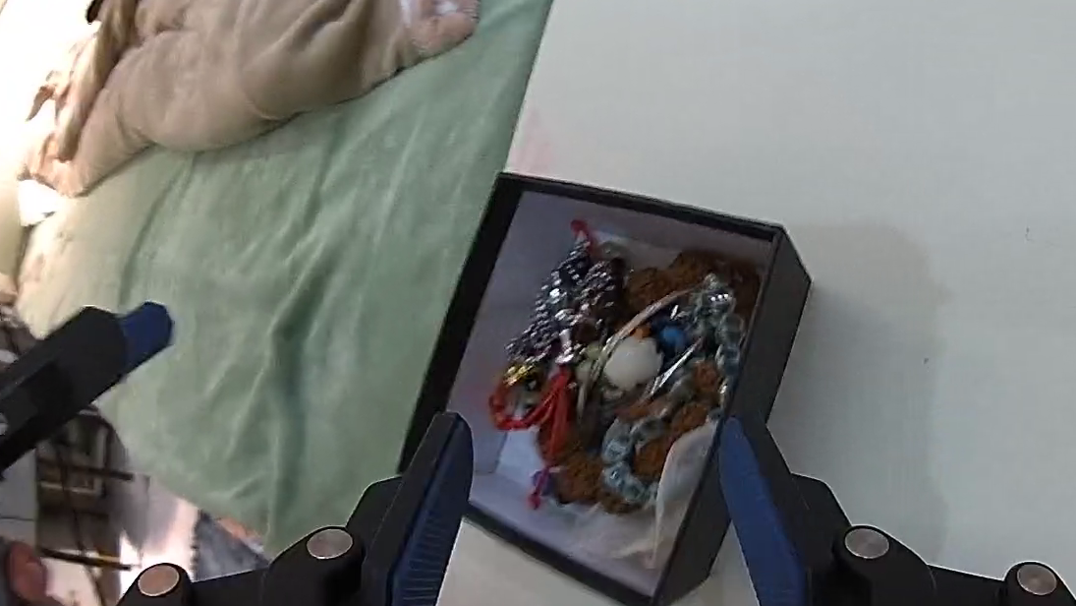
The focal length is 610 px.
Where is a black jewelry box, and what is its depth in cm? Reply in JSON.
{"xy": [525, 233], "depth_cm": 22.8}
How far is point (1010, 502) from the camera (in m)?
0.15
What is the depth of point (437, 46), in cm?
34.4
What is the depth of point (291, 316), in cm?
34.9
